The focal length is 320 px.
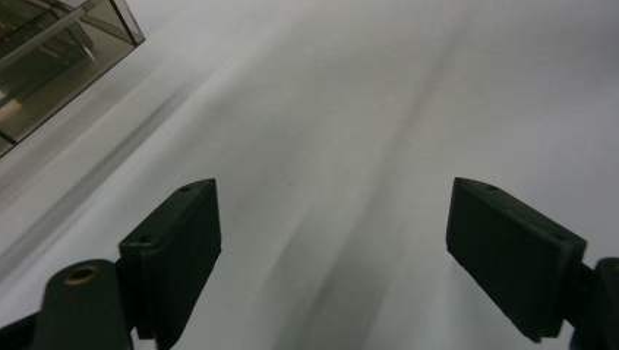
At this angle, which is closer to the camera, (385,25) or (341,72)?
(341,72)

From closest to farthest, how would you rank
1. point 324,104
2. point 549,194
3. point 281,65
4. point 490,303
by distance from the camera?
point 490,303 → point 549,194 → point 324,104 → point 281,65

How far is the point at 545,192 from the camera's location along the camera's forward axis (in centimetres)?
14.7

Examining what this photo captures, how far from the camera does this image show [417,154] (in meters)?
0.16

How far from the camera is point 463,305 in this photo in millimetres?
123

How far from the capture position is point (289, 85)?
0.19 meters

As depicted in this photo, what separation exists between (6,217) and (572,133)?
0.29 m

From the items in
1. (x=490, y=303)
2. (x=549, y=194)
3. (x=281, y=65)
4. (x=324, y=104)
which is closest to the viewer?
(x=490, y=303)

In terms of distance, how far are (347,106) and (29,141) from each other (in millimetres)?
183

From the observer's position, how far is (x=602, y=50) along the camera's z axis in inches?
7.76

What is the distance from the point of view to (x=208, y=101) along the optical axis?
0.19m

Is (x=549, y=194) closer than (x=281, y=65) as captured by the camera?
Yes

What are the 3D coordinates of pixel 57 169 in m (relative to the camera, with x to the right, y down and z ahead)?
(-0.135, -0.003, 0.169)

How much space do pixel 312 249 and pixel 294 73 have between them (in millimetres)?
113

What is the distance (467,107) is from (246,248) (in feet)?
0.46

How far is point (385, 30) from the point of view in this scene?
218 mm

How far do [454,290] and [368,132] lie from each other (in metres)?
0.09

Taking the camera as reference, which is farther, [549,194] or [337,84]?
[337,84]

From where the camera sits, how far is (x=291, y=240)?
0.14 m

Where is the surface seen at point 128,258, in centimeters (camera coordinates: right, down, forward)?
(-3.7, 1.7, 6.4)

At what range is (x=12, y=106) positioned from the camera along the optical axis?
0.620 feet

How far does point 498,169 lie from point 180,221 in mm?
148

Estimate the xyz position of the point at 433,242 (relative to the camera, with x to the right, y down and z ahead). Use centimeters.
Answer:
(5.4, 2.9, 13.8)
